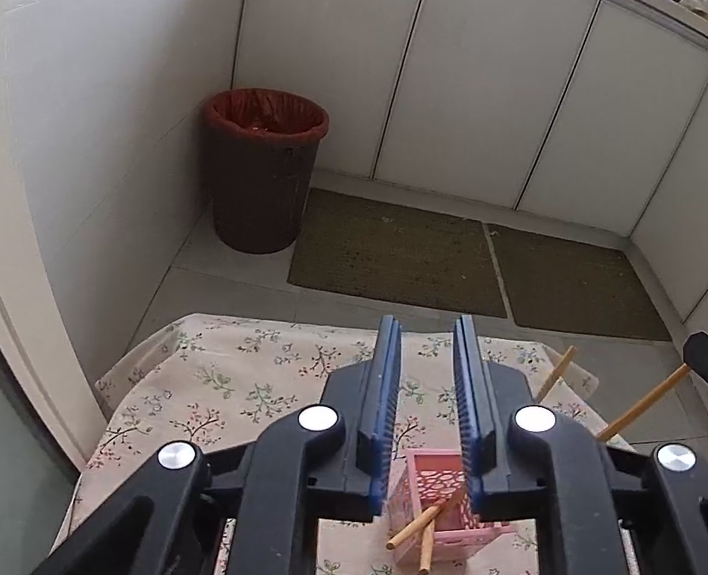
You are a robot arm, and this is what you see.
For this image, determine the depth of the surface at <352, 117>. Report lengths in centimeters. 106.1 centimeters
Quick check: how far is the surface at <574, 63> from the surface at <418, 421>? Report lengths in centimeters. 91.1 centimeters
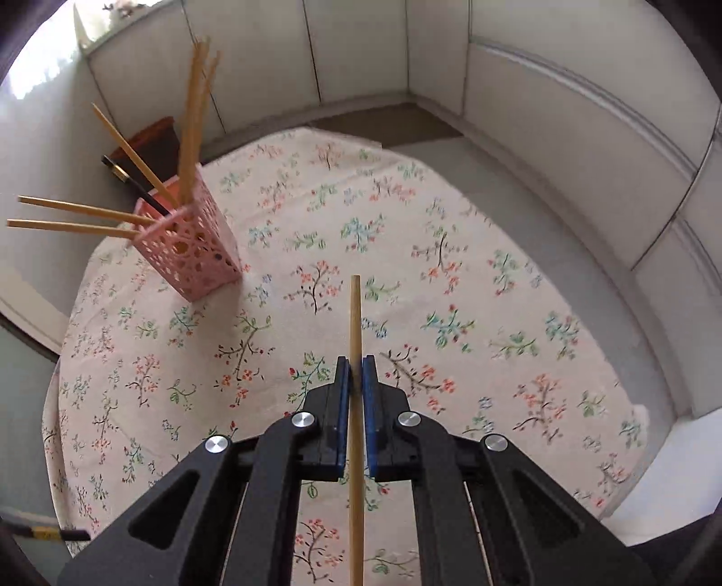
For this image, determine the depth of the surface at <258, 108>. Report lengths in centimeters. 85.6 centimeters
Quick check: how far is the surface at <582, 300> from the surface at <258, 108>? Report lengths in centimeters. 123.3 centimeters
